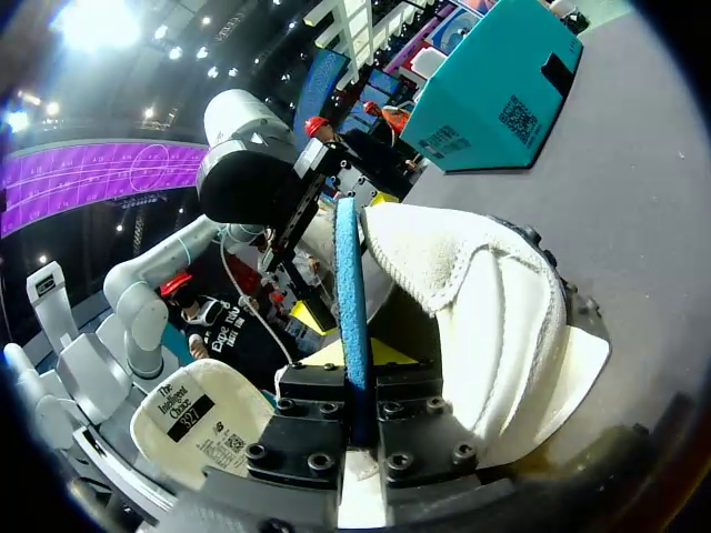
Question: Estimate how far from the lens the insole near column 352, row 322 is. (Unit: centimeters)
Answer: The insole near column 352, row 322 is at a depth of 8.2 cm.

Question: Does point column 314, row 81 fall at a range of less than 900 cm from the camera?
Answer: yes

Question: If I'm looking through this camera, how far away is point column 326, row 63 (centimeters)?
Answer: The distance between the lens and point column 326, row 63 is 512.3 cm.

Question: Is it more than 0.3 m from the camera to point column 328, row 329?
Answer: no

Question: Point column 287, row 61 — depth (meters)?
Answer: In this image, the depth of point column 287, row 61 is roughly 4.840 m.

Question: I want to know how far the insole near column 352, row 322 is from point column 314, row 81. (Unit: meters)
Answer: A straight line from the insole near column 352, row 322 to point column 314, row 81 would be 7.526 m long.

